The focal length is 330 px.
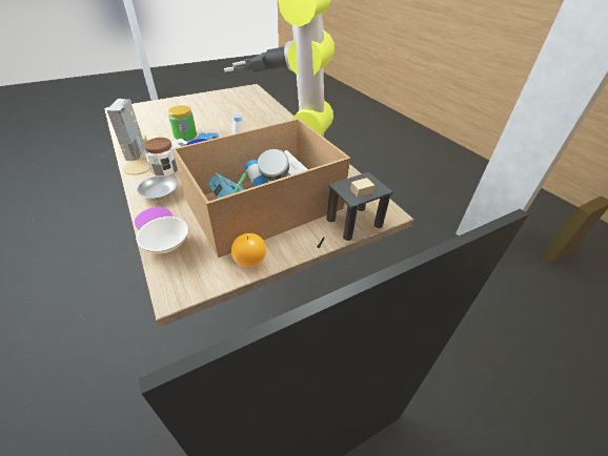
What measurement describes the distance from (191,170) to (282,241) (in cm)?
32.3

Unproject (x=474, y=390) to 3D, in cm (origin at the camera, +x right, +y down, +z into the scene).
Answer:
(77.6, 73.8, 153.9)

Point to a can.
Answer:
(274, 164)

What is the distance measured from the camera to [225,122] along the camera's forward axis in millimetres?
1348

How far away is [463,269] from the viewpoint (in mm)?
670

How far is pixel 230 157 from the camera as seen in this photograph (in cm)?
96.0

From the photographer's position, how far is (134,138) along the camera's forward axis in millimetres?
1093

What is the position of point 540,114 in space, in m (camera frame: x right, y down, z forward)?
(1.125, -0.546, 1.590)

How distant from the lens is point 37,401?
1.445m

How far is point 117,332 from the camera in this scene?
169.0 centimetres

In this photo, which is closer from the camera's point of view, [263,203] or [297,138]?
[263,203]

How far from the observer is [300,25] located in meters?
0.873

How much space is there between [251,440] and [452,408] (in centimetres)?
114.9

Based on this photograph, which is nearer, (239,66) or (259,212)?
(259,212)

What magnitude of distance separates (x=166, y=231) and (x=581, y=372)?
1.959 m

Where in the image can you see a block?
(362, 187)

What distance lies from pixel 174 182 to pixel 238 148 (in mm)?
231

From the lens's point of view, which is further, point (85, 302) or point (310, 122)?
point (85, 302)

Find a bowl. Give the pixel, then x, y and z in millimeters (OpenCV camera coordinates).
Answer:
(162, 234), at (-366, 17, 862)

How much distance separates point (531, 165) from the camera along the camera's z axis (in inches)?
66.98
